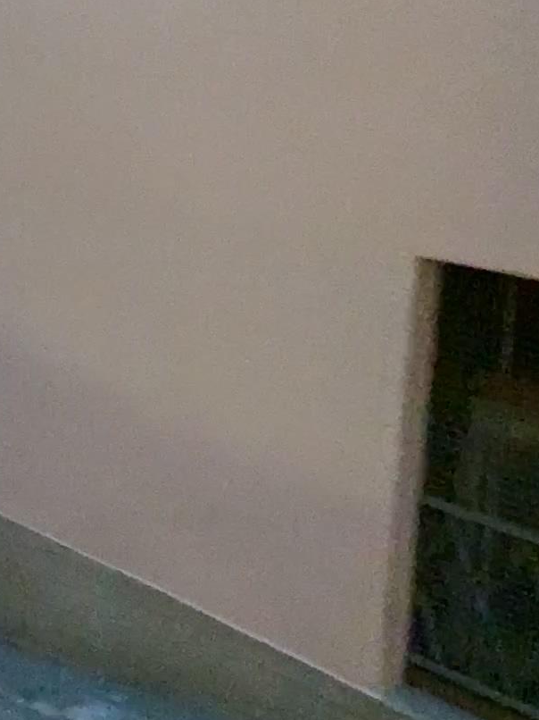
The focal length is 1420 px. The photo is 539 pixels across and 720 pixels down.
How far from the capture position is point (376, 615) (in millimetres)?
2991

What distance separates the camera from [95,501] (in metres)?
3.64

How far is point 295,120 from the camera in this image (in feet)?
9.77

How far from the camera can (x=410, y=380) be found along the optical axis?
9.45 ft

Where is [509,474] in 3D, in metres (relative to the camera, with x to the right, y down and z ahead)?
(0.50, 0.24, 2.94)

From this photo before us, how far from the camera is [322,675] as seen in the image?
3.13 m

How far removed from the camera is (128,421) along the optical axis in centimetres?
350

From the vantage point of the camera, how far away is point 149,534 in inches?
138

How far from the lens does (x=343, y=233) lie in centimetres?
293

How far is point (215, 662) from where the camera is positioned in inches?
133

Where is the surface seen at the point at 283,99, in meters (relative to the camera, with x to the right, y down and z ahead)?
(0.03, -0.55, 3.00)
